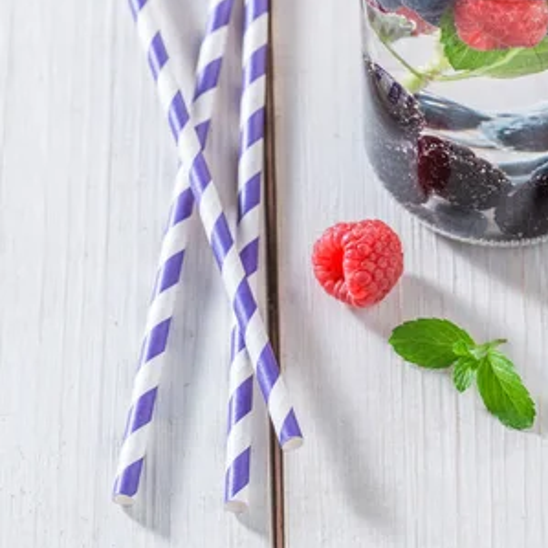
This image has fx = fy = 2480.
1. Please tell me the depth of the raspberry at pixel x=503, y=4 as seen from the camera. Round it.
About 22 inches
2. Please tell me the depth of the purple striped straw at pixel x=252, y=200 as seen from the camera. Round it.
About 25 inches
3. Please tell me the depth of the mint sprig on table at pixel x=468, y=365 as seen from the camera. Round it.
About 24 inches
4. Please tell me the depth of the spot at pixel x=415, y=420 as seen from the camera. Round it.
About 24 inches
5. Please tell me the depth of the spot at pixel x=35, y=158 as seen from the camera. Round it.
About 25 inches
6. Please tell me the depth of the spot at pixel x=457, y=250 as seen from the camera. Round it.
About 25 inches
